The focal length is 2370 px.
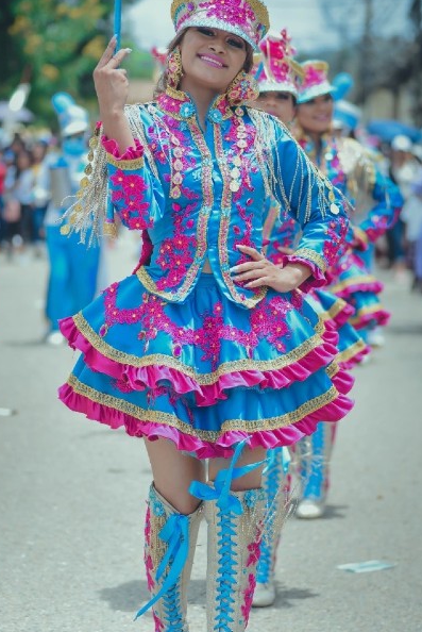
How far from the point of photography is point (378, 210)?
11772 millimetres

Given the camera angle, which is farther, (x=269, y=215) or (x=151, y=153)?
(x=269, y=215)

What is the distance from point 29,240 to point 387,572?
3702cm

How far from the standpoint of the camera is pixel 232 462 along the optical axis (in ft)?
21.4

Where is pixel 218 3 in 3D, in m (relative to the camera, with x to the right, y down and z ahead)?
(0.02, -0.91, 6.87)

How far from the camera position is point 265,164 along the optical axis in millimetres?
7018

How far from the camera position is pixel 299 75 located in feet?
32.6

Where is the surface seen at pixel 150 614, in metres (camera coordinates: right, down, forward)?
(-0.22, 1.07, 8.52)

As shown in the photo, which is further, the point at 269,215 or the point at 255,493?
the point at 269,215

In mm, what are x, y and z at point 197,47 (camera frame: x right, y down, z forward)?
(-40, -783, 6894)

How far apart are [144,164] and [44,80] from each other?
70.7 m

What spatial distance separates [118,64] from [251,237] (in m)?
0.77

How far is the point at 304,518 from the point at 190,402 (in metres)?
4.63

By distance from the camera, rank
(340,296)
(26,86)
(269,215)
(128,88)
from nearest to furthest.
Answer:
1. (128,88)
2. (269,215)
3. (340,296)
4. (26,86)

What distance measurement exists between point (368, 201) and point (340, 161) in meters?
0.52

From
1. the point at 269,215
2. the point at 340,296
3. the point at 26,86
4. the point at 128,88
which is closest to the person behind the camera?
the point at 128,88

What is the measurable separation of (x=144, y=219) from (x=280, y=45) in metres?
3.31

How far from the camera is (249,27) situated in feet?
22.8

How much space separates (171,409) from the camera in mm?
6518

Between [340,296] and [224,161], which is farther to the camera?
[340,296]

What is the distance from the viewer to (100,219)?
22.7ft

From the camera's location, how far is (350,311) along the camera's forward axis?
10.2 m

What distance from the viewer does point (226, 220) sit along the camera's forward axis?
6860 millimetres
